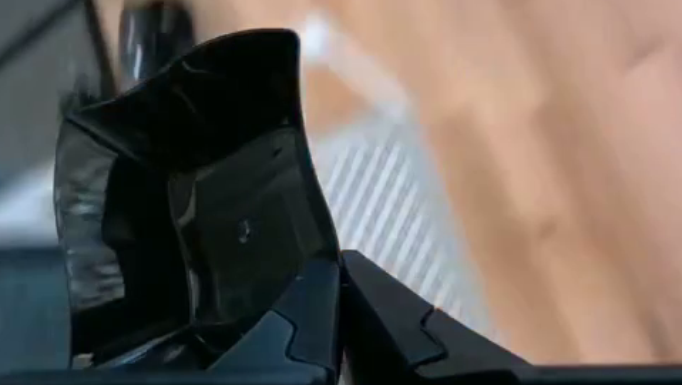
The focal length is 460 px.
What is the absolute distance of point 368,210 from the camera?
32.8cm

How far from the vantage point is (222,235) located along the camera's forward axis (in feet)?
0.48

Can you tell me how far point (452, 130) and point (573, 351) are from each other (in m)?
0.15

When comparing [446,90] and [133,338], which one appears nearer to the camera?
[133,338]

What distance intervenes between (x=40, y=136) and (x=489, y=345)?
1988 millimetres

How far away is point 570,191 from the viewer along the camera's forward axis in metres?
0.28

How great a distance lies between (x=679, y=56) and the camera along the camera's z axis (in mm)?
269

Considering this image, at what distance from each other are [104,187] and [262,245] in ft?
0.22

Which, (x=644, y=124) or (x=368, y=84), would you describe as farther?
(x=368, y=84)

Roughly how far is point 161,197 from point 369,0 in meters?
0.24

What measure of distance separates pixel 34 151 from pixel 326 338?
199.3cm

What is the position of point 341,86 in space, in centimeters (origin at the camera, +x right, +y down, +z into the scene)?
(-0.1, -7.7, 34.1)

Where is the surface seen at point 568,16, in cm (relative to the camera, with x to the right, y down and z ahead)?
(13.7, -10.6, 29.0)

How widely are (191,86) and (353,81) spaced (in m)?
0.21

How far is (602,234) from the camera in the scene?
278mm

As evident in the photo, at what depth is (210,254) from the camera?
0.15m

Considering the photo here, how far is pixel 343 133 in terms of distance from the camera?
0.34 meters

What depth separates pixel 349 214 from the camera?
1.090ft

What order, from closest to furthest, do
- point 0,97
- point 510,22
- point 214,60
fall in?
point 214,60
point 510,22
point 0,97

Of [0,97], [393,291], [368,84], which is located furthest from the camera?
[0,97]

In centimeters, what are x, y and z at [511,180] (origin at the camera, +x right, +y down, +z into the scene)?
(10.5, -0.8, 29.7)

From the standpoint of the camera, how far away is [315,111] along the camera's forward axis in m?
0.35

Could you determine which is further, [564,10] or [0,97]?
[0,97]
